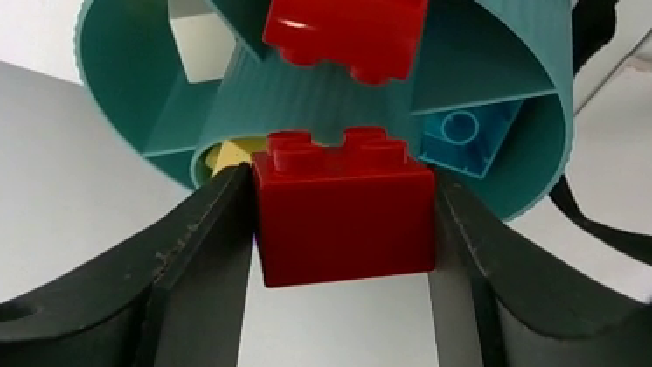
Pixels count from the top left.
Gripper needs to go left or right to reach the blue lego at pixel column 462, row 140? Right
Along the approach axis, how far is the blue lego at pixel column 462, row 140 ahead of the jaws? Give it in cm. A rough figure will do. 6 cm
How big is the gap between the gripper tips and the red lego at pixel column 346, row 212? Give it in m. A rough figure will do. 0.02 m
